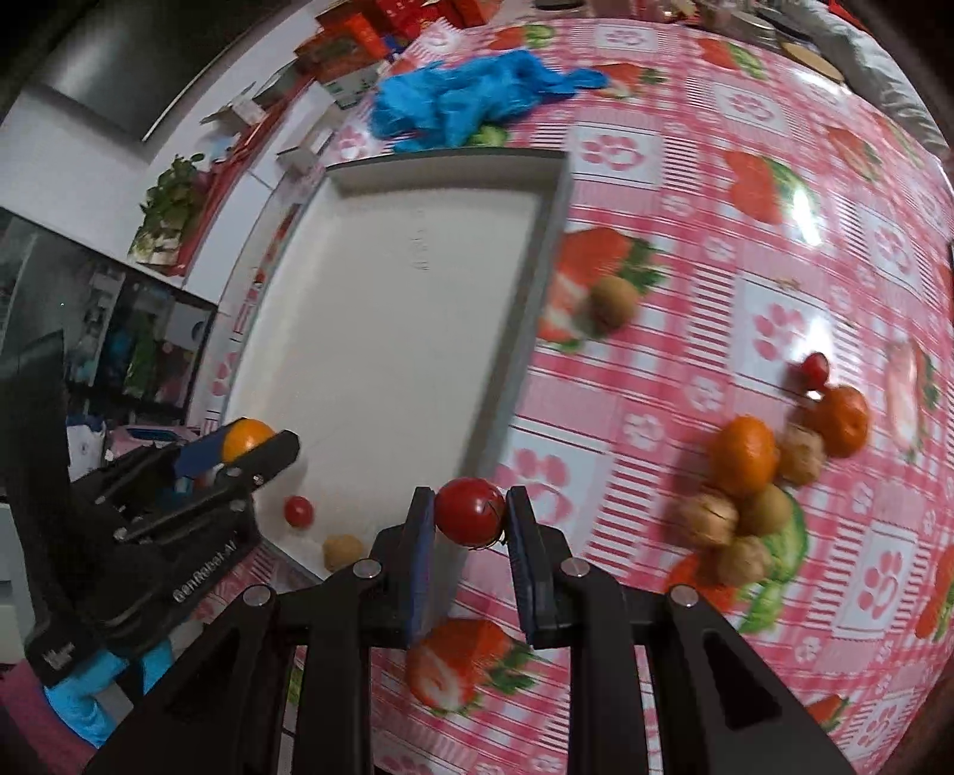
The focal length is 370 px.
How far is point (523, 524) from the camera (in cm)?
9.4
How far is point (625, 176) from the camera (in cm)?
20.2
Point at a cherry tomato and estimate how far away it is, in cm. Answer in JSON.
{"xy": [468, 507], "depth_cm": 11.2}
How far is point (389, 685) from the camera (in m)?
0.196
